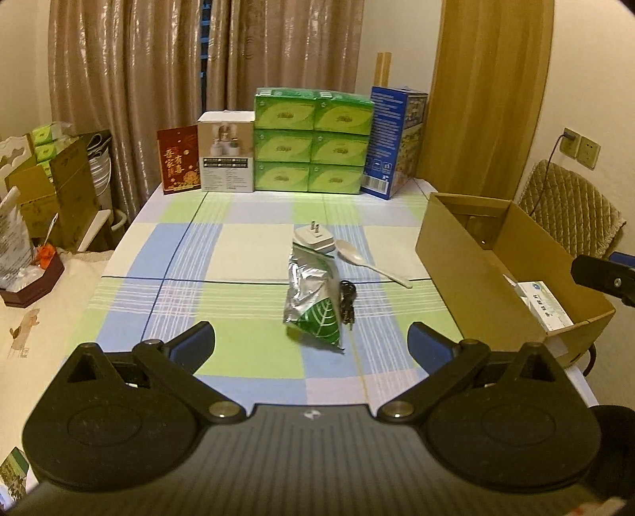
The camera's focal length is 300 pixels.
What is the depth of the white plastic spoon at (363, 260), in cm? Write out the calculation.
Real size ≈ 13.0 cm
Edges: (335, 243), (397, 282)
Size in pixels = √((397 - 335)² + (282 - 243)²) = 73 px
Depth = focal length · real size / size in pixels = 300 · 13.0 / 73 = 53.4 cm
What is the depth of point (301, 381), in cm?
33.2
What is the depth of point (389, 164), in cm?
69.4
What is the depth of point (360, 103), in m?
0.599
